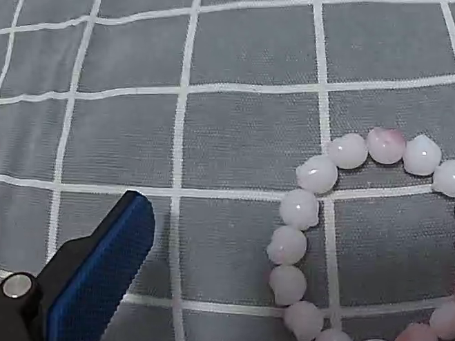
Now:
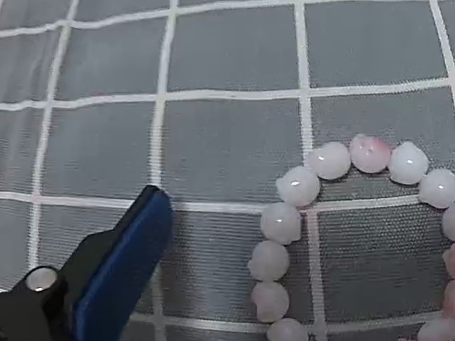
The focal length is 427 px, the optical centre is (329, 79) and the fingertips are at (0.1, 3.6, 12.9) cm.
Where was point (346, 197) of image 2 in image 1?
[362, 186]
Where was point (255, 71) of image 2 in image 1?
[275, 66]
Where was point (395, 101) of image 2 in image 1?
[408, 96]
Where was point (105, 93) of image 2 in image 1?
[129, 86]
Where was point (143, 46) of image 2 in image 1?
[166, 42]
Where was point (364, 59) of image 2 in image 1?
[379, 56]
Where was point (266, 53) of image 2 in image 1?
[285, 49]
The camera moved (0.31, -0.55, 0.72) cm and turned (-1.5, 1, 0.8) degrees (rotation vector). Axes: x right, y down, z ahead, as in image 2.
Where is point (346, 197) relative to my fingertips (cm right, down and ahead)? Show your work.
Match in image 1: (362, 186)
Lens distortion: too large to triangulate
Depth by eye: about 12.2 cm
Right of the camera = (x - centre x) * depth / focal length = (346 - 329) * 12.2 / 427 = 0.5 cm
Down from the camera = (y - centre y) * depth / focal length = (197 - 79) * 12.2 / 427 = 3.4 cm
From the fingertips = (right, down, depth) - fingertips = (0.5, 3.4, 12.2) - (0.1, 3.6, 12.9) = (0.4, -0.2, -0.7) cm
Would the fingertips close on that exact spot? yes
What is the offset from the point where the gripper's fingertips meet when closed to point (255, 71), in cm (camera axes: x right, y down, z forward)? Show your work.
Match in image 1: (275, 66)
Lens distortion: small
With the camera's turn undone = (275, 66) rotated by (1.5, -1, -0.8) degrees = (267, 56)
Shift in y = 56 - 71 = -15 px
Pixels from centre = 56 - 79 = -23 px
Depth = (focal length * move down - pixels from centre * move ahead) / shift = (427 * (-0.55) - (-23) * 0.72) / (-15) = (-234.85 - (-16.56)) / (-15) = -218.29 / (-15) = 14.6 cm
Right of the camera = (x - centre x) * depth / focal length = (255 - 329) * 14.6 / 427 = -2.5 cm
Down from the camera = (y - centre y) * depth / focal length = (71 - 79) * 14.6 / 427 = -0.3 cm
From the fingertips = (right, down, depth) - fingertips = (-2.5, -0.3, 14.6) - (0.1, 3.6, 12.9) = (-2.6, -3.9, 1.7) cm
Would the fingertips close on that exact spot? no
